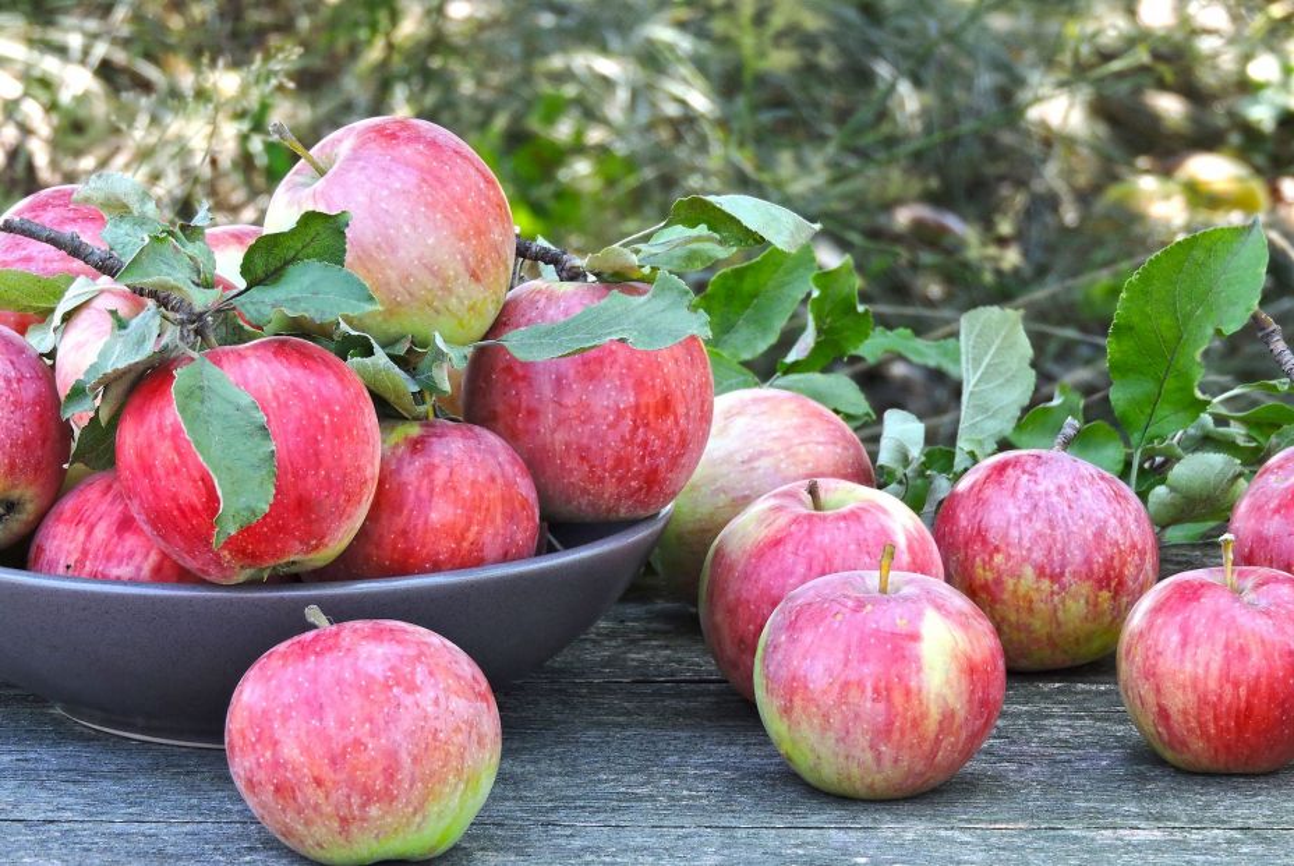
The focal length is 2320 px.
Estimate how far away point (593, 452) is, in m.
0.679
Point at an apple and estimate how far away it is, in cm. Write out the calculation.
Location: (364, 742)
Edges: (225, 737), (498, 748)
Span in the image = sqrt((498 - 225)^2 + (748 - 737)^2) = 273 px
Actual span: about 6.8 cm
Distance from the camera = focal length * actual span / span in the image = 2320 * 6.8 / 273 = 57.8 cm
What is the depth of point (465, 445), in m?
0.643
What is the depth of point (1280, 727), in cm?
62.6
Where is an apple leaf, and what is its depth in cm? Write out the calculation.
Location: (1180, 327)
Edges: (1135, 466), (1236, 226)
Span in the image = sqrt((1236 - 1135)^2 + (466 - 226)^2) = 260 px
Actual span: about 8.4 cm
Distance from the camera = focal length * actual span / span in the image = 2320 * 8.4 / 260 = 75.0 cm
